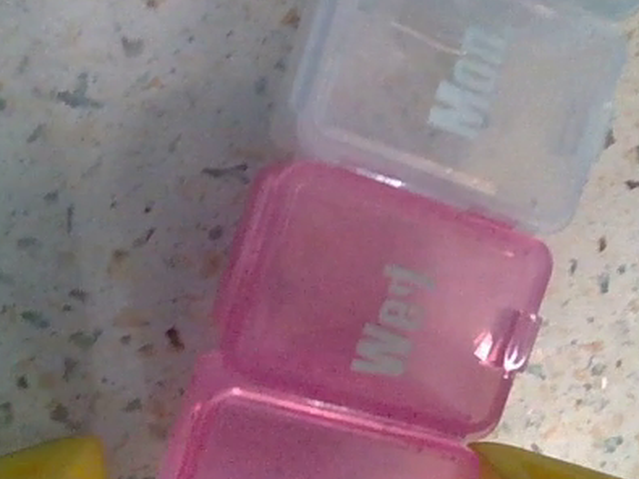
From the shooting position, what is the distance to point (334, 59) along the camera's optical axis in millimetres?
75

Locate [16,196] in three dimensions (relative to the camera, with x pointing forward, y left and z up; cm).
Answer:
(8.6, 4.3, 0.6)

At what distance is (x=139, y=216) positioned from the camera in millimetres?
91

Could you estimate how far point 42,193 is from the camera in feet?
0.284

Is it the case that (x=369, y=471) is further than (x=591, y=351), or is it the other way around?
(x=591, y=351)

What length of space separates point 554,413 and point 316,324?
5.9cm

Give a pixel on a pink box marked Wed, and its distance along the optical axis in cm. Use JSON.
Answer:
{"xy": [385, 295], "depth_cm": 8.0}

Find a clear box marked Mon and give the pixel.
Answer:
(458,99)

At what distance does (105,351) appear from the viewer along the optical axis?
0.300 feet

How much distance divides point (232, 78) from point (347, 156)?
26mm

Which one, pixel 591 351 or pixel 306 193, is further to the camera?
pixel 591 351

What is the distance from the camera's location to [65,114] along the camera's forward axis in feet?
0.283

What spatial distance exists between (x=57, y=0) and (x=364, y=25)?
1.70 inches

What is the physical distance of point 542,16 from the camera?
8.2 centimetres

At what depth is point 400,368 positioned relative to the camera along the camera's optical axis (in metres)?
0.082

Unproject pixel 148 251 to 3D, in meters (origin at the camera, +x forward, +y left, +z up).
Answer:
(0.091, 0.025, -0.002)

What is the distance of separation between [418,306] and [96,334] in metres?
0.047

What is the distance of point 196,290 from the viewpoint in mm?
94
